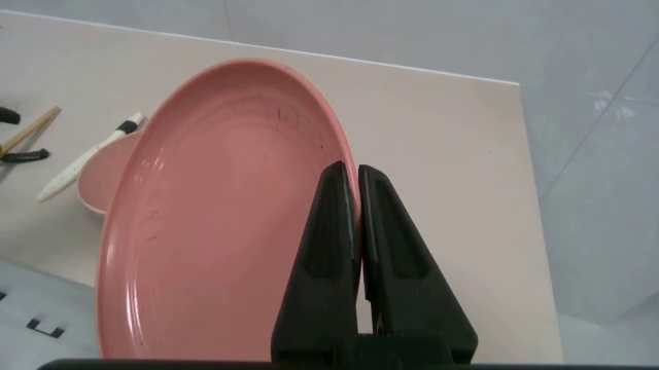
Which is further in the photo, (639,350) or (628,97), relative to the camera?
(639,350)

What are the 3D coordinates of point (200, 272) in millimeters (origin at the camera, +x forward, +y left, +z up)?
(167, 64, -45)

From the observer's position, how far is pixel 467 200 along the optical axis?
0.49 m

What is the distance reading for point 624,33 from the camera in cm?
52.3

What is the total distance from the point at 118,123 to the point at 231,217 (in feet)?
1.83

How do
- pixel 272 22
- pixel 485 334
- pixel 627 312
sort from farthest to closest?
1. pixel 627 312
2. pixel 272 22
3. pixel 485 334

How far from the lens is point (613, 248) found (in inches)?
32.39

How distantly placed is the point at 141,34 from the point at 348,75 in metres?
0.54

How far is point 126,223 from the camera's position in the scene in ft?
0.62

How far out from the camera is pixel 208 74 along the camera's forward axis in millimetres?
167

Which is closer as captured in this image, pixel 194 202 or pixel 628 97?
pixel 194 202

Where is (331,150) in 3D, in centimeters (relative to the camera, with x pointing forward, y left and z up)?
(12.9, -0.1, 1.2)

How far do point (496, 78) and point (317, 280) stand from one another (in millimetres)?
681

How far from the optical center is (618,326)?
102.5 centimetres

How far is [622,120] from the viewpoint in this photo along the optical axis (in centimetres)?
61.6

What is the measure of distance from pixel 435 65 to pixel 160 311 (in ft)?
2.10

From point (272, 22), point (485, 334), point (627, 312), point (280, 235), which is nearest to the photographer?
point (280, 235)

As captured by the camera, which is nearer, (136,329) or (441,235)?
(136,329)

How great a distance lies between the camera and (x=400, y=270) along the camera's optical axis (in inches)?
3.15

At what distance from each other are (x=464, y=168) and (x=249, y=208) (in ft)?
1.47

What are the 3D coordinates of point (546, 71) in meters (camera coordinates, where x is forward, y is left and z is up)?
(0.599, -0.386, 0.199)

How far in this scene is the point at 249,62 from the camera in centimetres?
15.6

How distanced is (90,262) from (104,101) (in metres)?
0.40
